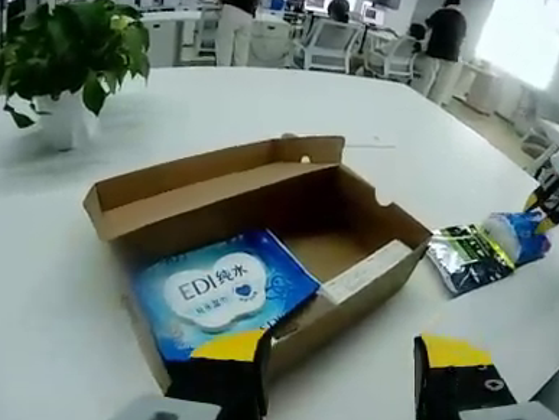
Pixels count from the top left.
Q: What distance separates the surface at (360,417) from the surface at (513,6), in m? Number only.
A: 5.451
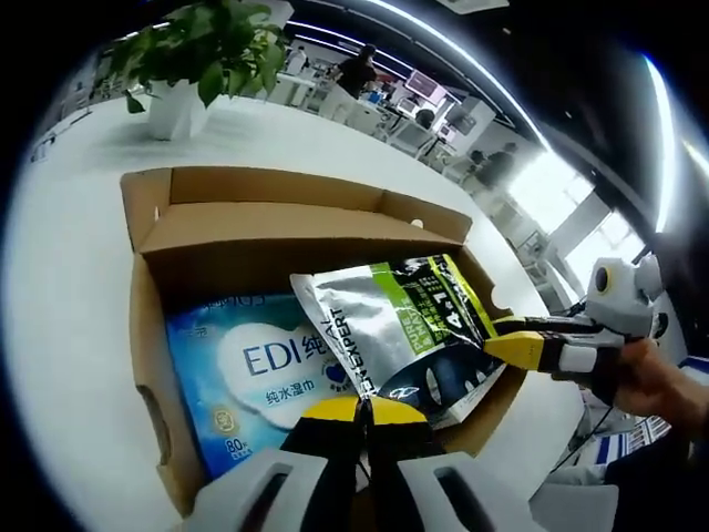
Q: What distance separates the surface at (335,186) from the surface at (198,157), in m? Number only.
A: 0.241
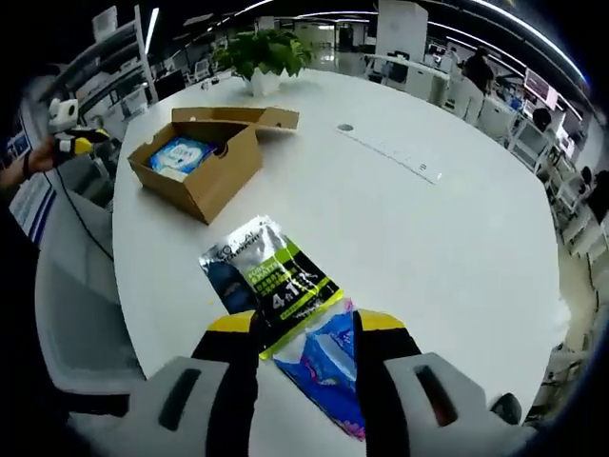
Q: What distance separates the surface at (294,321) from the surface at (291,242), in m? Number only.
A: 0.103
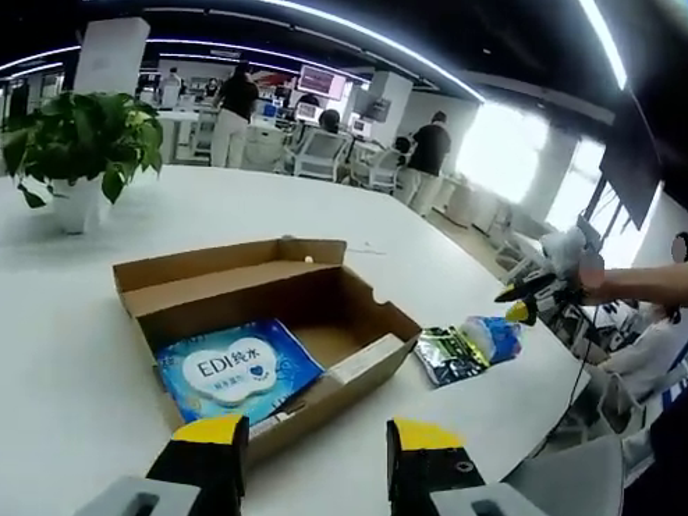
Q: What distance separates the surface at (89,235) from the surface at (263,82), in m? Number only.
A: 6.637
